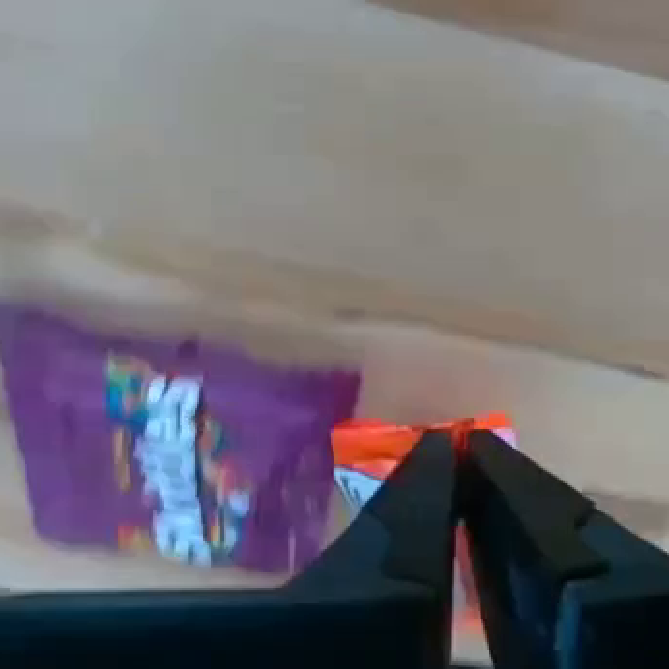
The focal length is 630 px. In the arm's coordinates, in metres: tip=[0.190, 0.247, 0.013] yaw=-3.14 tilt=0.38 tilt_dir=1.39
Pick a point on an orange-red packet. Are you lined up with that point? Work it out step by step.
Orange-red packet: at (381, 449)
Spot straight below the gripper: (472, 364)
Error right in the image ≈ -0.018 m
Error up in the image ≈ -0.012 m
Image right, in the arm's axes = (cos(yaw), sin(yaw)) = (cos(-3.14), sin(-3.14)) = (-1.000, -0.002)
Image up, in the arm's axes = (-sin(yaw), cos(yaw)) = (0.002, -1.000)
Move = error right × image right + error up × image up = -0.018 × (-1.000, -0.002) + (-0.012) × (0.002, -1.000) = (0.018, 0.012) m
Goal = tip + move = (0.190, 0.247) + (0.018, 0.012) = (0.208, 0.259) m
Distance to move = √(0.018² + 0.012²) = 0.022 m
Lined up (within 0.02 m)? 0.022 ≥ 0.02, so no
